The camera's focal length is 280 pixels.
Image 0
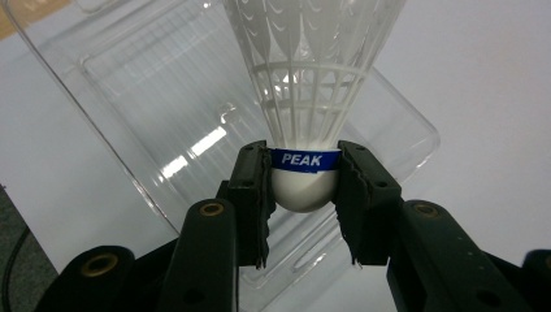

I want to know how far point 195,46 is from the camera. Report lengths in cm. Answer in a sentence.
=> The scene depth at point 195,46 is 26.2 cm.
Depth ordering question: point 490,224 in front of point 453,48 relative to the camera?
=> Yes.
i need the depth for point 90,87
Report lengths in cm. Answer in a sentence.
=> The image puts point 90,87 at a depth of 24.6 cm.
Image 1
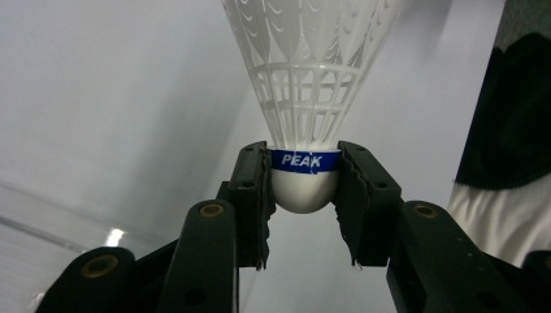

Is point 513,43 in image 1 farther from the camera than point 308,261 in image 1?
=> Yes.
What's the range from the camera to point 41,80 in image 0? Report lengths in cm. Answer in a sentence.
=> Point 41,80 in image 0 sits 24.5 cm from the camera.
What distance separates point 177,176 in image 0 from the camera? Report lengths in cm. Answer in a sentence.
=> The distance between the lens and point 177,176 in image 0 is 23.3 cm.
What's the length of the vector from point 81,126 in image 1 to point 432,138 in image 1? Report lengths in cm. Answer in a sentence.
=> The distance of point 81,126 in image 1 from point 432,138 in image 1 is about 33.1 cm.
